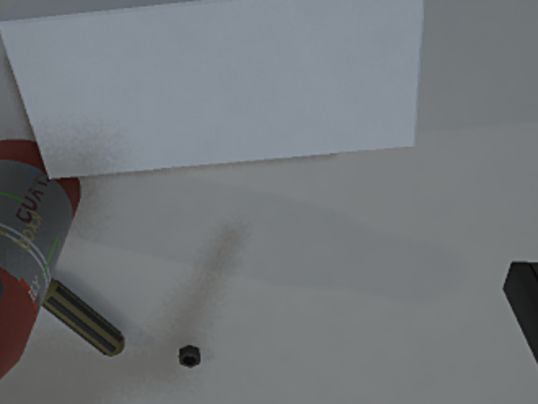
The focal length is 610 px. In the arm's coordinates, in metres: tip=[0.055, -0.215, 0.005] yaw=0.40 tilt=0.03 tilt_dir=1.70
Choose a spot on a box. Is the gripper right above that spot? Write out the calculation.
Box: pixel (220, 57)
Going straight down, the gripper lands at: (247, 60)
Offset right in the picture ≈ -0.006 m
Offset up in the picture ≈ 0.000 m
Picture right, in the arm's axes = (cos(yaw), sin(yaw)) = (cos(0.40), sin(0.40)) = (0.921, 0.389)
Picture up, in the arm's axes = (-sin(yaw), cos(yaw)) = (-0.389, 0.921)
Move = offset right × picture right + offset up × picture up = -0.006 × (0.921, 0.389) + 0.000 × (-0.389, 0.921) = (-0.006, -0.002) m
Target = tip + move = (0.055, -0.215) + (-0.006, -0.002) = (0.049, -0.217) m
Distance to move = √((-0.006)² + (-0.002)²) = 0.006 m
Lined up (within 0.02 m)? 0.006 < 0.02, so yes
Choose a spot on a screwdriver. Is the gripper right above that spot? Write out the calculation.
Screwdriver: pixel (82, 320)
Going straight down, the gripper lands at: (247, 60)
Offset right in the picture ≈ -0.073 m
Offset up in the picture ≈ -0.137 m
Picture right, in the arm's axes = (cos(yaw), sin(yaw)) = (cos(0.40), sin(0.40)) = (0.921, 0.389)
Picture up, in the arm's axes = (-sin(yaw), cos(yaw)) = (-0.389, 0.921)
Move = offset right × picture right + offset up × picture up = -0.073 × (0.921, 0.389) + (-0.137) × (-0.389, 0.921) = (-0.014, -0.155) m
Target = tip + move = (0.055, -0.215) + (-0.014, -0.155) = (0.041, -0.370) m
Distance to move = √((-0.014)² + (-0.155)²) = 0.156 m
Lined up (within 0.02 m)? 0.156 ≥ 0.02, so no
